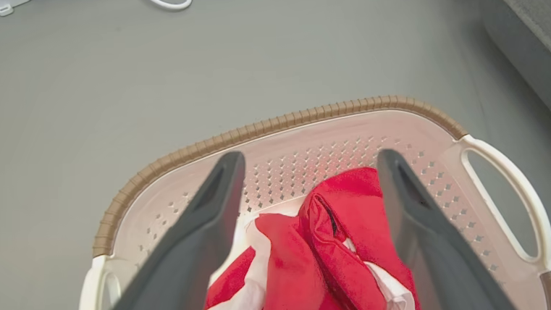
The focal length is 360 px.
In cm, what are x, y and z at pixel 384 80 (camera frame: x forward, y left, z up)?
(49.1, -15.7, 10.9)

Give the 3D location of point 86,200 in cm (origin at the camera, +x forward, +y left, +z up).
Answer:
(41.7, 20.5, -5.0)

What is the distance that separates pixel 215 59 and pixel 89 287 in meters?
0.355

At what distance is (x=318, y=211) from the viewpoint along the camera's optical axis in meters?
0.297

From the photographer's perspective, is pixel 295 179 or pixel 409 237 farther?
pixel 295 179

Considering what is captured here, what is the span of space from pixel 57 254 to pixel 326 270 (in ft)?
0.922

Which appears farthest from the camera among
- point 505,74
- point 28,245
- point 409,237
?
point 505,74

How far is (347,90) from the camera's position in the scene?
1.582 ft

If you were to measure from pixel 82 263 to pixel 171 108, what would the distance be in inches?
7.82

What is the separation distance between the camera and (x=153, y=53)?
1.666 feet

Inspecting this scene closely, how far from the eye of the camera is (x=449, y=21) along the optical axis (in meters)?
0.546

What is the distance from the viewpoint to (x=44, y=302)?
0.373 meters

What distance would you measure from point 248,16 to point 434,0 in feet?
1.050

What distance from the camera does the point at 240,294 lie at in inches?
10.43

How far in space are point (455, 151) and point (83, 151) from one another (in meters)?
0.408

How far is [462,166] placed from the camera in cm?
28.1

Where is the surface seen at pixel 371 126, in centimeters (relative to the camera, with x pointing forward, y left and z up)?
(31.1, -8.7, 2.6)

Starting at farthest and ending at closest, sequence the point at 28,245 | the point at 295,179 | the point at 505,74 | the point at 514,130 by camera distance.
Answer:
the point at 505,74
the point at 514,130
the point at 28,245
the point at 295,179

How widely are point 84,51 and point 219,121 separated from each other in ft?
0.721

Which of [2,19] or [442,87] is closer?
[442,87]

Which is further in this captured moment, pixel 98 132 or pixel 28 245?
pixel 98 132

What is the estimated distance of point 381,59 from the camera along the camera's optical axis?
509 millimetres

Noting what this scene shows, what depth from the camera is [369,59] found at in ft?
1.667
